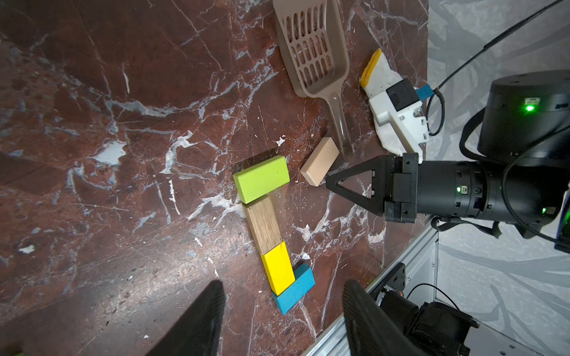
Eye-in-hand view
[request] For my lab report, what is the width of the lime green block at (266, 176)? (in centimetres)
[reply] approx. 3.2 centimetres
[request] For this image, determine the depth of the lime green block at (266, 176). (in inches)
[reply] approx. 8.6 inches
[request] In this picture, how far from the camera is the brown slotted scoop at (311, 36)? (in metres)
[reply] approx. 0.245 metres
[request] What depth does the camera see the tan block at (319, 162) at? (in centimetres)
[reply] approx. 26.3 centimetres
